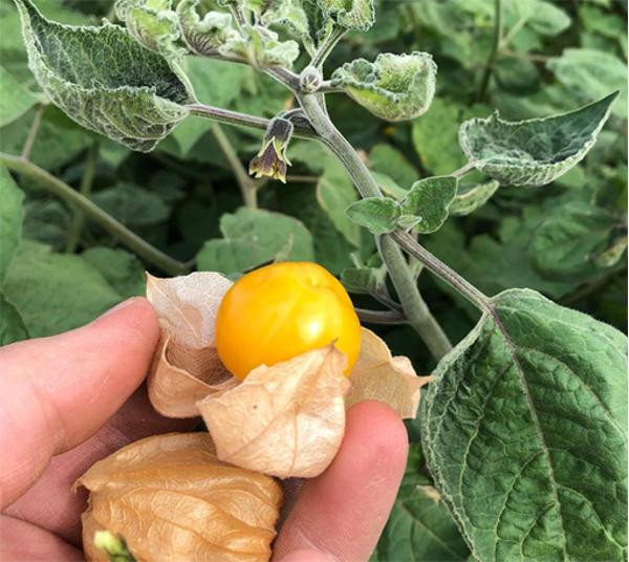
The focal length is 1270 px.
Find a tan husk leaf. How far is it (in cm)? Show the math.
Pixel: (282, 415)
Edges: (216, 449), (348, 383)
Size in pixels = sqrt((348 - 216)^2 + (449 - 383)^2) = 148 px
Real size: about 2.1 cm
Depth = focal length * real size / size in pixels = 1270 * 2.1 / 148 = 18.0 cm
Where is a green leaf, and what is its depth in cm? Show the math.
Pixel: (533, 143)
Edges: (468, 157), (604, 124)
Size in pixels = sqrt((604 - 468)^2 + (157 - 124)^2) = 140 px
Real size: about 2.3 cm
Depth = focal length * real size / size in pixels = 1270 * 2.3 / 140 = 20.9 cm
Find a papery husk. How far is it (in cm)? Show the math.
Pixel: (179, 502)
Edges: (77, 483), (278, 515)
Size in pixels = sqrt((278 - 77)^2 + (515 - 483)^2) = 204 px
Real size: about 3.1 cm
Depth = focal length * real size / size in pixels = 1270 * 3.1 / 204 = 19.3 cm
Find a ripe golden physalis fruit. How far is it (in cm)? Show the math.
Pixel: (284, 317)
Edges: (216, 328), (352, 306)
Size in pixels = sqrt((352 - 216)^2 + (328 - 306)^2) = 138 px
Real size: about 2.0 cm
Depth = focal length * real size / size in pixels = 1270 * 2.0 / 138 = 18.4 cm
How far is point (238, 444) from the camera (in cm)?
17.9
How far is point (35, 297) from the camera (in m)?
0.25
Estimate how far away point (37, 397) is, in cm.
19.5
